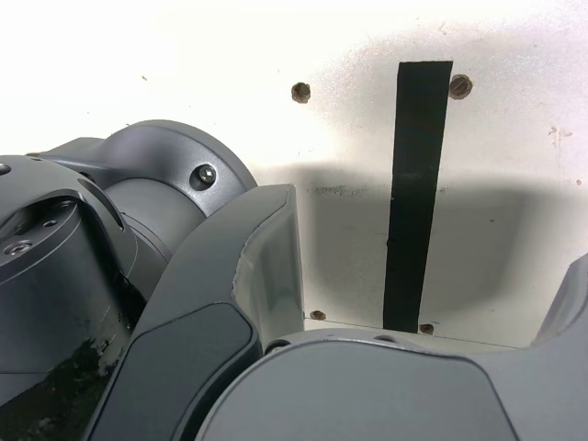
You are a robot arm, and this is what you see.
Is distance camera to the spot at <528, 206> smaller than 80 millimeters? No
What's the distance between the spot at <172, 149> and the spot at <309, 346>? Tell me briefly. approx 140 millimeters
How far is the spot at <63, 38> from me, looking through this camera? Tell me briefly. 173 millimeters, roughly.
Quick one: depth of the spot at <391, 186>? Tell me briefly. I'd say 170 millimeters.
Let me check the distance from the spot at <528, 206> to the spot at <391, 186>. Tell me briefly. Somewhere around 60 millimeters.
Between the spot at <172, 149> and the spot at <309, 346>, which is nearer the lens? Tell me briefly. I'd say the spot at <309, 346>.
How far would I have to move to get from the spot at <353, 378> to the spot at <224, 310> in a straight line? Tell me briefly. I'd say 30 millimeters.
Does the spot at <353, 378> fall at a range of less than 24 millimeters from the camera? No
